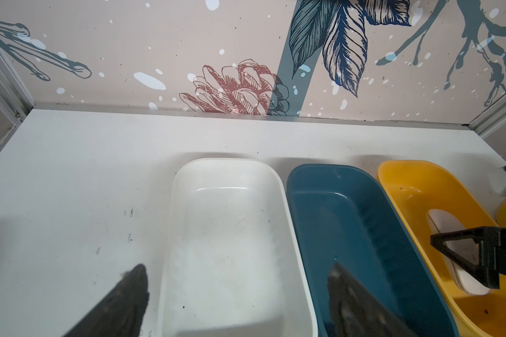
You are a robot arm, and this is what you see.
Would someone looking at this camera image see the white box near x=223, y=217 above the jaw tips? Yes.
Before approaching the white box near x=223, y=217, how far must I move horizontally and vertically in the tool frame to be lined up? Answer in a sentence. The in-plane displacement from the gripper axis to the white box near x=223, y=217 amounts to 2.1 cm to the left and 15.3 cm down.
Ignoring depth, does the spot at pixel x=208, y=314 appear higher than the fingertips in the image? No.
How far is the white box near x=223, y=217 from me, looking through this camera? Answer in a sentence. The depth at the white box near x=223, y=217 is 34.1 cm.
